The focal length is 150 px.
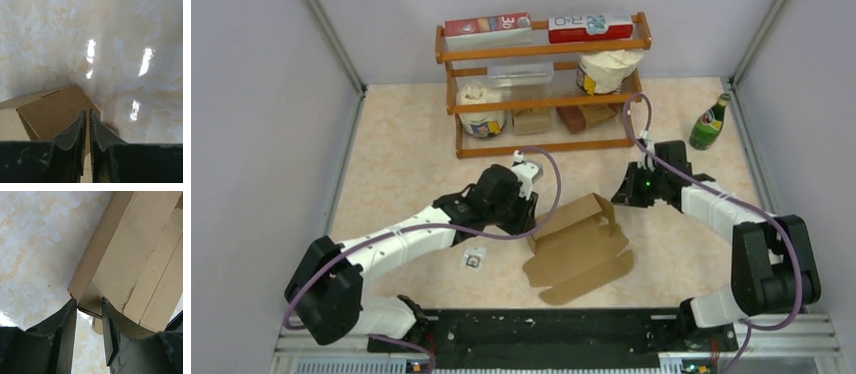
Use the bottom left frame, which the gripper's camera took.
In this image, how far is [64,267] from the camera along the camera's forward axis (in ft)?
0.735

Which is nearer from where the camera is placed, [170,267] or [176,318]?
[170,267]

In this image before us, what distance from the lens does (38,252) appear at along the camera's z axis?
21.2cm

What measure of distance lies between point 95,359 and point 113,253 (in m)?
0.196

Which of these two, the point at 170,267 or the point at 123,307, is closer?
the point at 123,307

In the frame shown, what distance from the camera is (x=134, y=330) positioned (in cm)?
7.4

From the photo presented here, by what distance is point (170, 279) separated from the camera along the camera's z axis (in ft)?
0.880

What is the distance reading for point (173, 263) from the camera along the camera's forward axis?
0.265m

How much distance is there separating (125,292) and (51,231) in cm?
13.7

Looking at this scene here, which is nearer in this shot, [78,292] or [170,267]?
[78,292]

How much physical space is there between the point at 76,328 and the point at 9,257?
146 mm

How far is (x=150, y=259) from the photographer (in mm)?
253

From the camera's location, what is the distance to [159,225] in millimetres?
154

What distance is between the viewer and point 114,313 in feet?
0.334

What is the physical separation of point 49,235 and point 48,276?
59 mm

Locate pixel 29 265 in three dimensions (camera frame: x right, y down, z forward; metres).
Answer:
(-0.089, -0.024, 0.211)

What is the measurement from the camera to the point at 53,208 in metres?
0.210

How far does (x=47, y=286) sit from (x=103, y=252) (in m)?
0.113

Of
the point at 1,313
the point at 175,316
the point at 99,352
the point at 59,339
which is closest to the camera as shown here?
the point at 59,339

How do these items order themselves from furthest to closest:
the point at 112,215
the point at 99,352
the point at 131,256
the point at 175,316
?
the point at 175,316, the point at 99,352, the point at 112,215, the point at 131,256

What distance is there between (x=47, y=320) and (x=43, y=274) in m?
0.140

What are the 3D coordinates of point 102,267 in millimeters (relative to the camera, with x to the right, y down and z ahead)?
(11, -15, 144)

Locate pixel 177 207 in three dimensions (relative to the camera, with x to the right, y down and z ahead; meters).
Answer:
(0.143, -0.125, 0.251)
